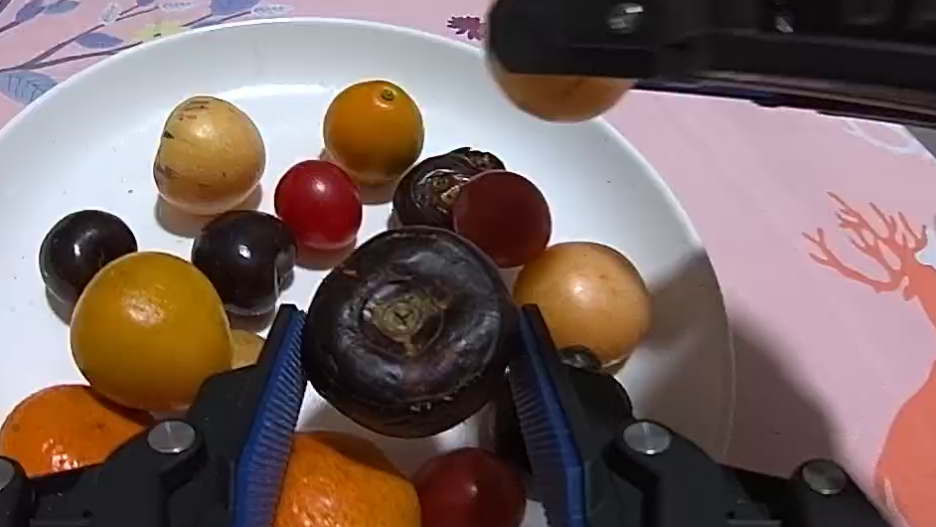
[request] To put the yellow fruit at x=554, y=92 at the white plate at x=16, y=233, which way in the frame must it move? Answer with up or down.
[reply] down
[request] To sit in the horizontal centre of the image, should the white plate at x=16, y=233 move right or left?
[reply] right
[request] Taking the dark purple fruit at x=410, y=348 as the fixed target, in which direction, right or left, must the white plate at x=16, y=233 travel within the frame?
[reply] right
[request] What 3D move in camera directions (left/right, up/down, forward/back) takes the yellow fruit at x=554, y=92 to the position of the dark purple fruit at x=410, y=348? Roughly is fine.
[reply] left: 32 millimeters, down: 50 millimeters, back: 22 millimeters
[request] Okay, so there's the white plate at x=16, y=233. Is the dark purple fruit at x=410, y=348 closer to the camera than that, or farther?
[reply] closer
